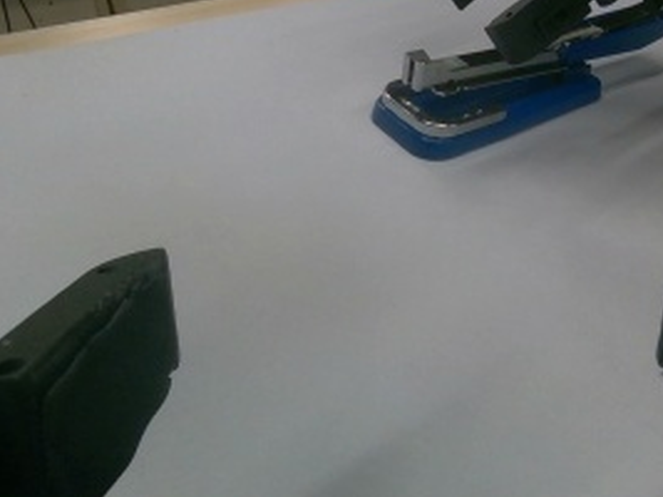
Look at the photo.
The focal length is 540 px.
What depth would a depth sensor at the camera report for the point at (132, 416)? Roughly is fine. 8 centimeters
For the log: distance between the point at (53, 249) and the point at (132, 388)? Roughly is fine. 16 centimeters
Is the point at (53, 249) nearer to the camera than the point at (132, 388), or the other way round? the point at (132, 388)
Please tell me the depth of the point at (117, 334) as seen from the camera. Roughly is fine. 7 centimeters
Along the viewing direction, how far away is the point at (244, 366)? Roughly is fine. 17 centimeters
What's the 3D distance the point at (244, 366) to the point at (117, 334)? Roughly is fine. 10 centimeters
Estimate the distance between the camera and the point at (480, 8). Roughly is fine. 41 centimeters
